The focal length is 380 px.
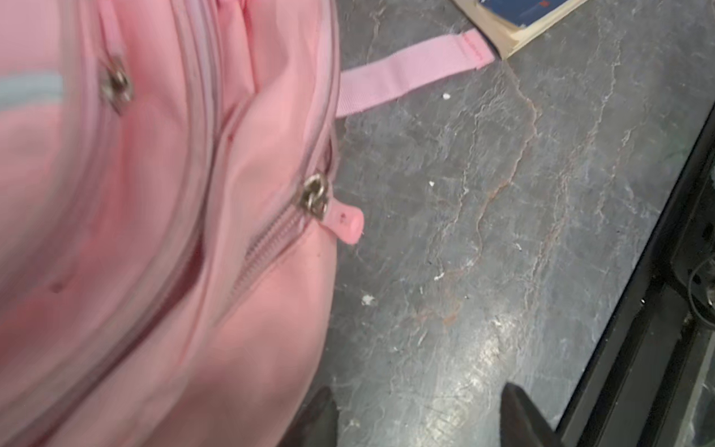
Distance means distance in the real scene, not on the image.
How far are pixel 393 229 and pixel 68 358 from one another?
0.133 m

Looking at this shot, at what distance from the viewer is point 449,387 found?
0.191 metres

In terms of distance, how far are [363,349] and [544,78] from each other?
20.6 cm

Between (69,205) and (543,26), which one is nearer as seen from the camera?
(69,205)

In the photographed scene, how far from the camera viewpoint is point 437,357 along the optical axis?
0.634ft

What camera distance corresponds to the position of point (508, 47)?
0.234m

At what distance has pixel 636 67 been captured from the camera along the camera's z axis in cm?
25.8

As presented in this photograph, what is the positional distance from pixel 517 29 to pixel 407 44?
7.2cm

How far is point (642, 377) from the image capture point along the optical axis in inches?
7.93

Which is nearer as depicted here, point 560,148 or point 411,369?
point 411,369

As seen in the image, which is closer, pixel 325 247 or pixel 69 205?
pixel 69 205

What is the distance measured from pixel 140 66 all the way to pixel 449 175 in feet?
0.497

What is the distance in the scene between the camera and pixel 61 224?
12.2 centimetres

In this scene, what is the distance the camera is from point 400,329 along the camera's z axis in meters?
0.194

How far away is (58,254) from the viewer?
12.3 cm

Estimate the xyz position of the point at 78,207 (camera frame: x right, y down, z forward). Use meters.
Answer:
(-0.079, -0.005, 0.125)

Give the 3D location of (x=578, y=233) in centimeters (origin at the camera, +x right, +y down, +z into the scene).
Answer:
(13.8, 0.6, 21.8)
